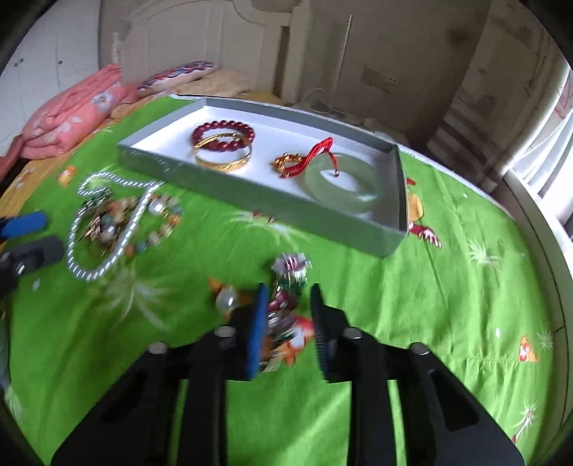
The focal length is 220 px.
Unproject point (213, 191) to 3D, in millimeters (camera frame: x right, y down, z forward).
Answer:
(-61, -37, 170)

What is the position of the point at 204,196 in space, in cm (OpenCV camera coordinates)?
(-7.2, -3.5, 17.9)

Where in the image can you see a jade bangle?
(344, 186)

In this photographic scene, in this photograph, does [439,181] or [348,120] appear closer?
[439,181]

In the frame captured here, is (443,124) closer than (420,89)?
Yes

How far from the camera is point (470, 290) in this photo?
5.83 inches

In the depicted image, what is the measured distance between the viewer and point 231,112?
0.920 ft

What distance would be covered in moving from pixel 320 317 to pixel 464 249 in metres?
0.200

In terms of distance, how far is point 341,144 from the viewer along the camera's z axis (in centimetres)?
26.6

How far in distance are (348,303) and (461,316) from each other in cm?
10.4

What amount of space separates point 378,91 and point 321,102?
0.860 ft

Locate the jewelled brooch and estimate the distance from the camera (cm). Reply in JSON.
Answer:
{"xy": [287, 287], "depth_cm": 12.8}

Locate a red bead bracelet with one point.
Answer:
(224, 145)

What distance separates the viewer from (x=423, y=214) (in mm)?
207

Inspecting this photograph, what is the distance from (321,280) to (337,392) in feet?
0.238

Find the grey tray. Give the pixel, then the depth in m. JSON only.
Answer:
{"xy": [272, 201], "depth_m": 0.157}

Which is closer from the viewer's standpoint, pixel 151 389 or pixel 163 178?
pixel 151 389

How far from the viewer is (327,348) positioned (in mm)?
73

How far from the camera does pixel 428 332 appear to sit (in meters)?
0.122

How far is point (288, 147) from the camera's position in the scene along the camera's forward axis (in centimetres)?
24.6

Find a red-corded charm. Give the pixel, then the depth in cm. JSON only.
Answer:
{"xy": [304, 161], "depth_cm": 19.6}

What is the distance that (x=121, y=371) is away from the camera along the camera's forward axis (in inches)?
3.21
